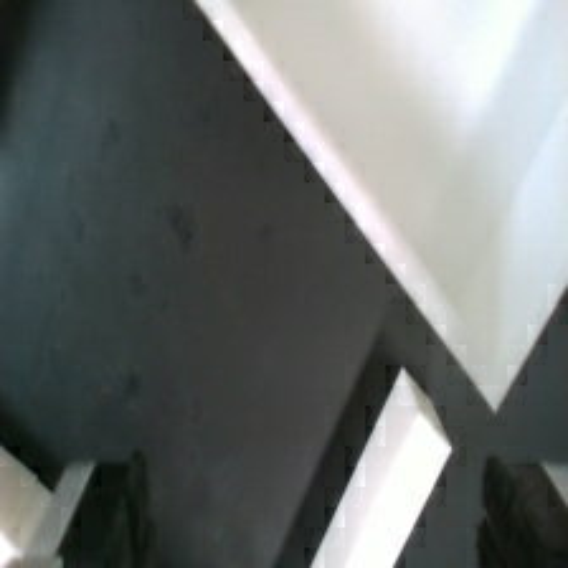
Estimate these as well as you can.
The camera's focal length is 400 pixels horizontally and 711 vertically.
Question: What's the depth of the spot at [204, 135] in this frame?
Answer: 20.4 cm.

Question: So how far away from us is the spot at [6, 26] in this picture?
Answer: 19.4 cm.

Question: Tell me if the spot at [72, 36] is nearer to the camera than 12 cm. Return a boolean.
Answer: False

